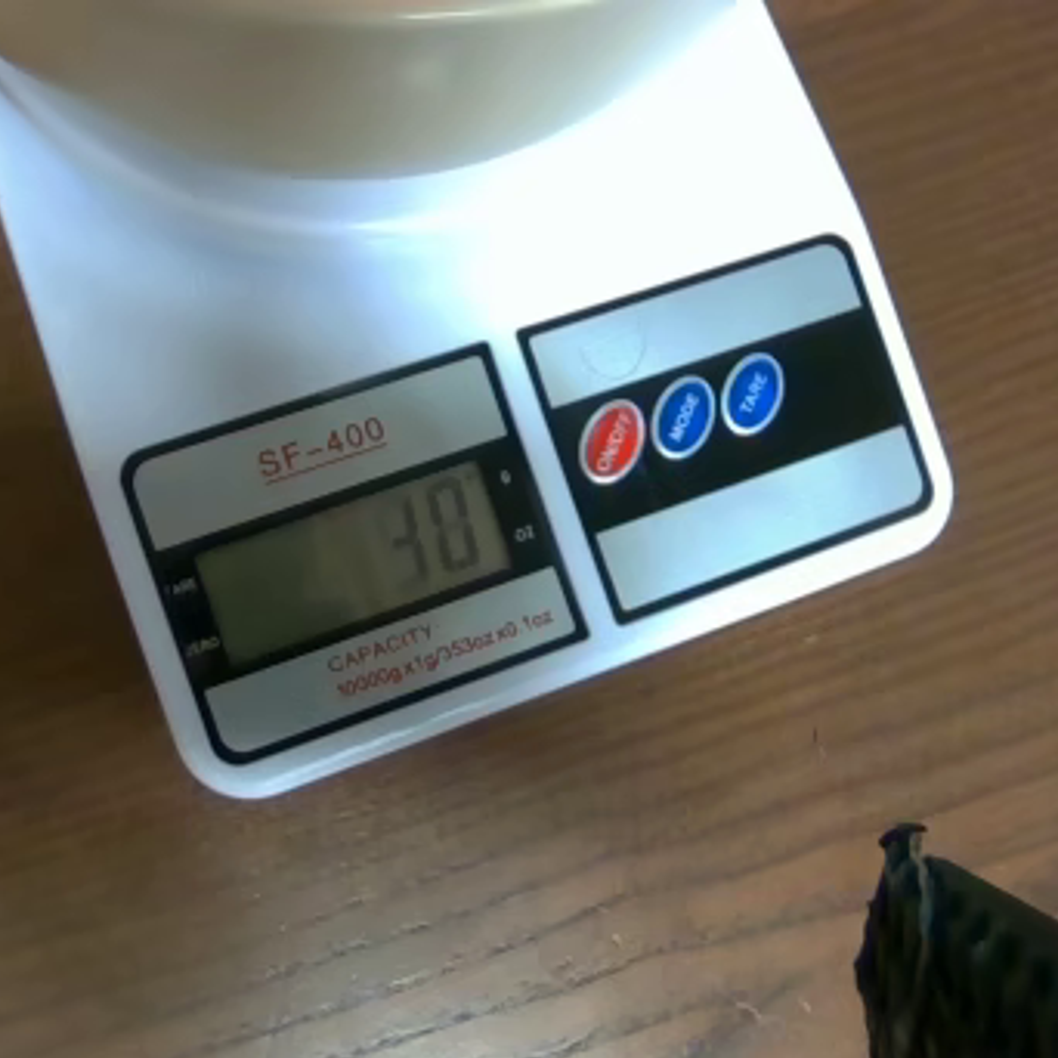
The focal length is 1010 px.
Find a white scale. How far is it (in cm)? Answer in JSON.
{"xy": [496, 406], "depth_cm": 17.5}
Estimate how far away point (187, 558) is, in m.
0.167
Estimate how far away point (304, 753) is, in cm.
17.0
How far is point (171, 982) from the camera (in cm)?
17.4
